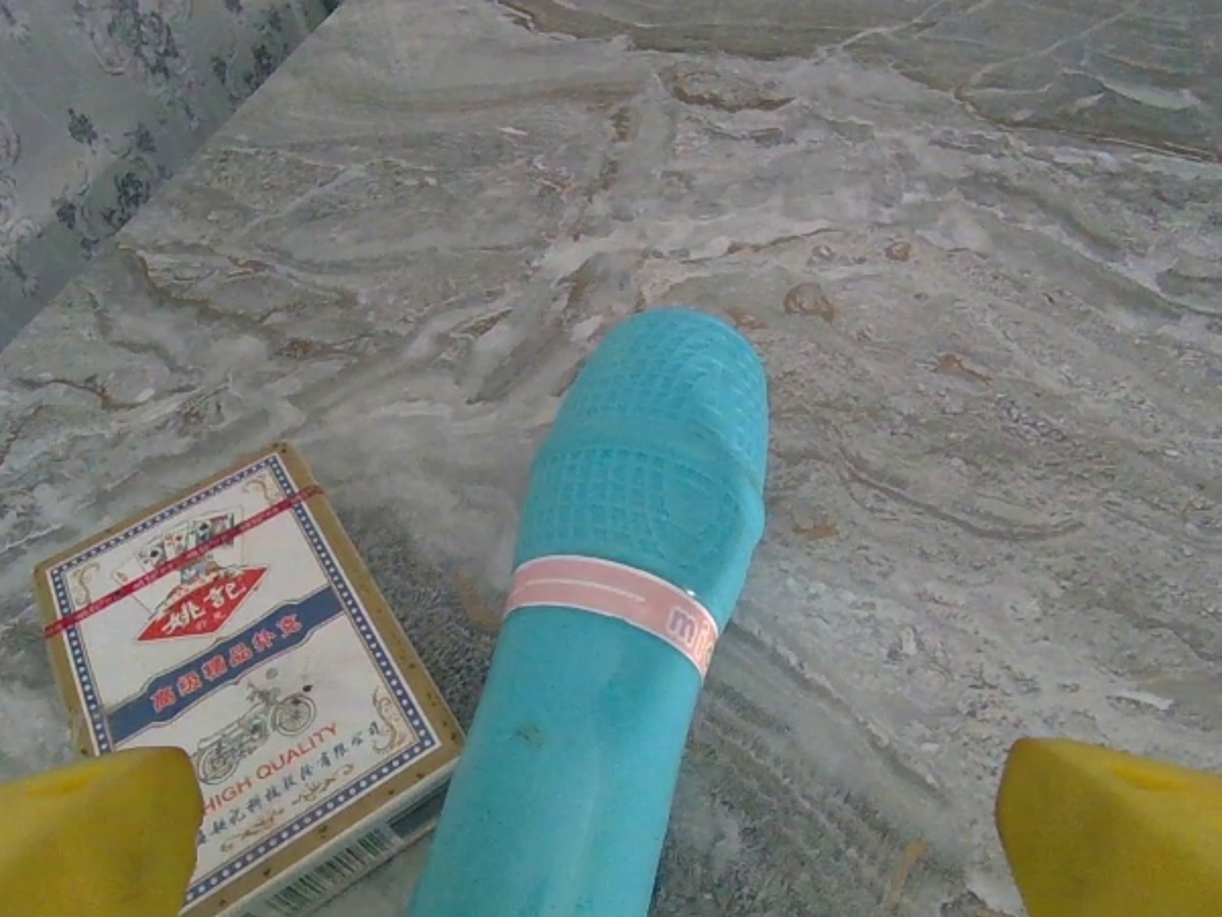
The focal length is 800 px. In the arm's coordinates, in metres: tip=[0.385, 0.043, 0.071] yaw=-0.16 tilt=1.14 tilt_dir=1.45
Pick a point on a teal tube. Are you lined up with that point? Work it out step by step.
Teal tube: at (613, 651)
Spot straight below the gripper: (605, 845)
Gap right in the picture ≈ 0.002 m
Gap up in the picture ≈ 0.027 m
Picture right, in the arm's axes = (cos(yaw), sin(yaw)) = (cos(-0.16), sin(-0.16)) = (0.987, -0.159)
Picture up, in the arm's axes = (-sin(yaw), cos(yaw)) = (0.159, 0.987)
Move = gap right × picture right + gap up × picture up = 0.002 × (0.987, -0.159) + 0.027 × (0.159, 0.987) = (0.006, 0.026) m
Target = tip + move = (0.385, 0.043) + (0.006, 0.026) = (0.391, 0.069) m
Distance to move = √(0.006² + 0.026²) = 0.027 m
Lined up (within 0.02 m)? 0.027 ≥ 0.02, so no
